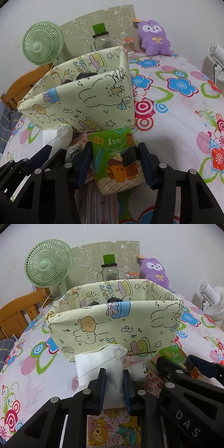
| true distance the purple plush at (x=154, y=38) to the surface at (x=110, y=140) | 45 centimeters. |
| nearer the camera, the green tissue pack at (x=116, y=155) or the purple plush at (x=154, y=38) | The green tissue pack. |
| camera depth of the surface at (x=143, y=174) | 8 centimeters. |
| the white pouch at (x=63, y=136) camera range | 14 centimeters. |
